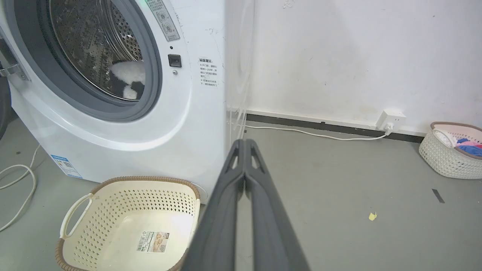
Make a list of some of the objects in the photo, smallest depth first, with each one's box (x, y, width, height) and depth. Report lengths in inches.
1. white washing machine: [0, 0, 255, 203], 17.6 in
2. cream plastic laundry basket: [56, 177, 144, 94], 22.1 in
3. white power socket: [376, 109, 30, 23], 33.0 in

